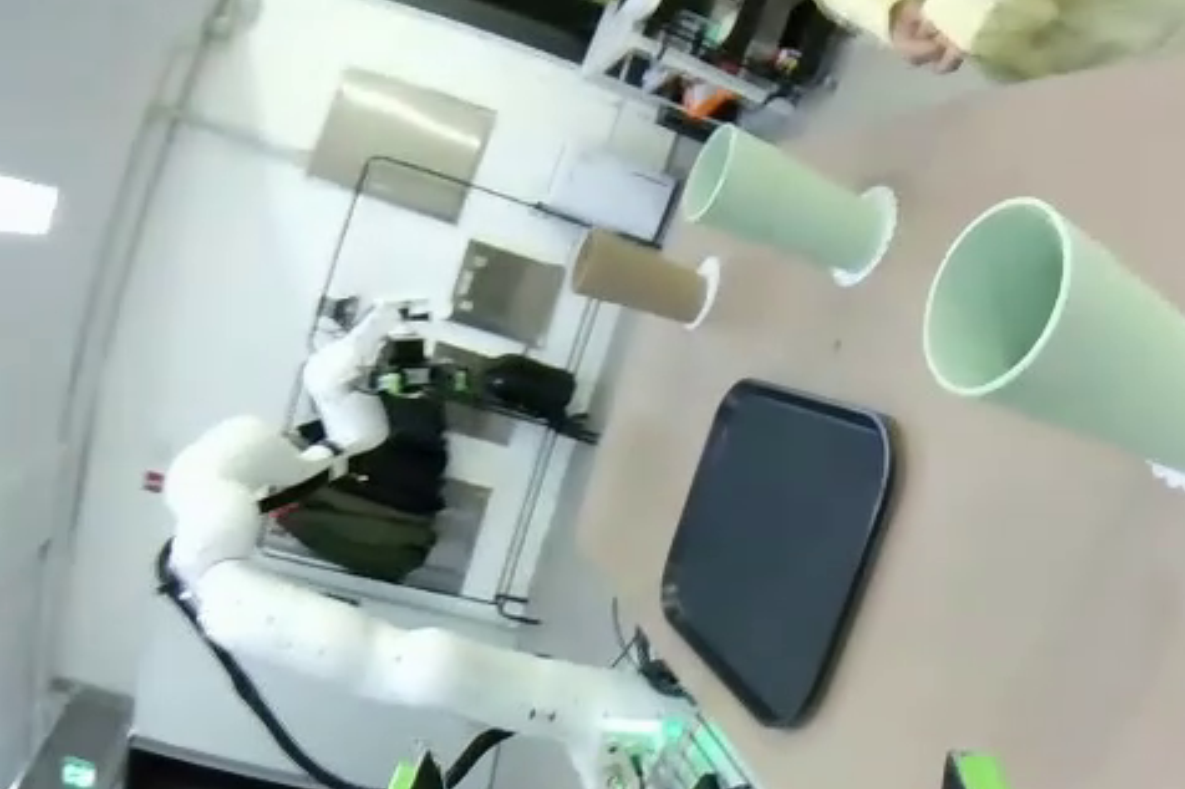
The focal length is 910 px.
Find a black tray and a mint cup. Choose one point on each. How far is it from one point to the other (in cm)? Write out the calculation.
Black tray: at (780, 523), depth: about 77.7 cm
Mint cup: at (1029, 272), depth: about 37.7 cm
Gap across the image: about 13.2 cm
Depth gap = 77.7 - 37.7 = 40.0 cm
Distance = sqrt(gap across the image^2 + depth gap^2) = sqrt(13.2^2 + 40.0^2) = 42.1 cm
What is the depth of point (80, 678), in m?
4.33
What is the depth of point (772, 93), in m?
3.06
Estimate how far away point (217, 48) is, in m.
3.73
